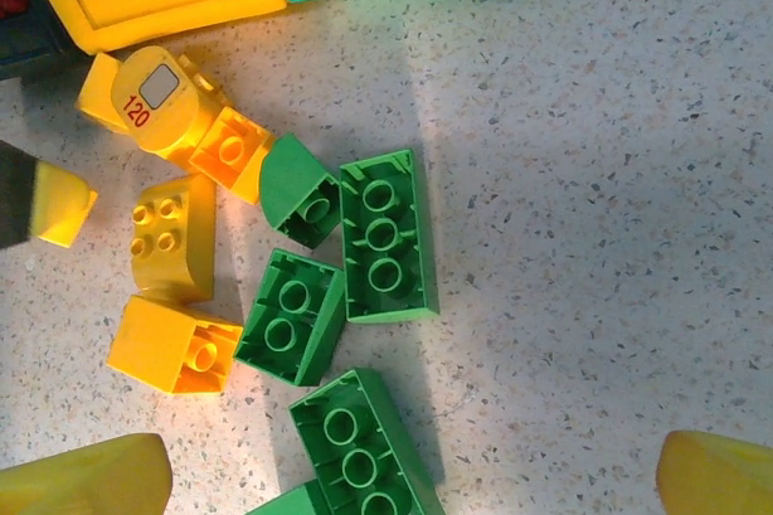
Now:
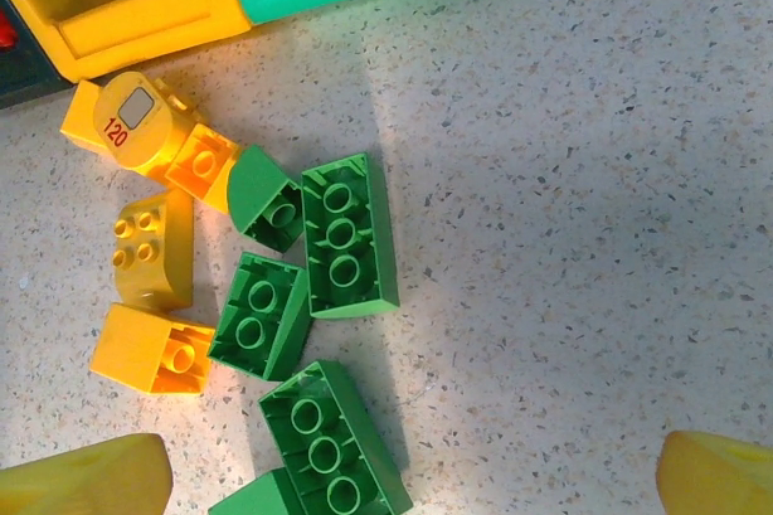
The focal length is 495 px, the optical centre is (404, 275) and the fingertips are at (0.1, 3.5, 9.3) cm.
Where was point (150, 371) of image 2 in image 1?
[172, 370]
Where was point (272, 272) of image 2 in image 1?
[302, 270]
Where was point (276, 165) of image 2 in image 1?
[313, 158]
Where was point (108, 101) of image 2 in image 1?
[129, 77]
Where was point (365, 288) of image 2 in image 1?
[405, 294]
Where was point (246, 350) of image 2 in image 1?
[275, 352]
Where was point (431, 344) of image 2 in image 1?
[471, 354]
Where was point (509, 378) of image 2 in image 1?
[554, 395]
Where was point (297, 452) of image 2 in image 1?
[328, 462]
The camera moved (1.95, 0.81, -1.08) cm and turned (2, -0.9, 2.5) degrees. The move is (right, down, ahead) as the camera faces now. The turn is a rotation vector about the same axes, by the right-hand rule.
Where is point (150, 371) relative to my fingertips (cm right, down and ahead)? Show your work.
In image 1: (172, 370)
Lens distortion: small
Without the rotation = (172, 370) rotated by (-2, 0.9, -2.5) degrees = (184, 397)
Disparity in x = 184 − 150 = 34 px
Pixels from centre = 184 − 404 = -220 px
Depth = (focal length × move right − pixels from centre × move ahead) ÷ disparity = (495 × 1.95 − (-220) × (-1.08)) ÷ 34 = (965.25 − 237.6) ÷ 34 = 727.65 ÷ 34 = 21.4 cm
Right of the camera = (x − centre x) × depth ÷ focal length = (150 − 404) × 21.4 ÷ 495 = -11.0 cm
Down from the camera = (y − centre y) × depth ÷ focal length = (371 − 275) × 21.4 ÷ 495 = 4.2 cm
From the fingertips = (right, down, depth) − fingertips = (-11.0, 4.2, 21.4) − (0.1, 3.5, 9.3) = (-11.1, 0.7, 12.1) cm
Between the fingers? no
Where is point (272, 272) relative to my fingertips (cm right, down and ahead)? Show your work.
In image 1: (302, 270)
Lens distortion: small
Without the rotation = (302, 270) rotated by (-2, 0.9, -2.5) degrees = (310, 292)
Disparity in x = 310 − 272 = 38 px
Pixels from centre = 310 − 404 = -94 px
Depth = (focal length × move right − pixels from centre × move ahead) ÷ disparity = (495 × 1.95 − (-94) × (-1.08)) ÷ 38 = (965.25 − 101.52) ÷ 38 = 863.73 ÷ 38 = 22.7 cm
Right of the camera = (x − centre x) × depth ÷ focal length = (272 − 404) × 22.7 ÷ 495 = -6.1 cm
Down from the camera = (y − centre y) × depth ÷ focal length = (272 − 275) × 22.7 ÷ 495 = -0.1 cm
From the fingertips = (right, down, depth) − fingertips = (-6.1, -0.1, 22.7) − (0.1, 3.5, 9.3) = (-6.2, -3.6, 13.4) cm
Between the fingers? no
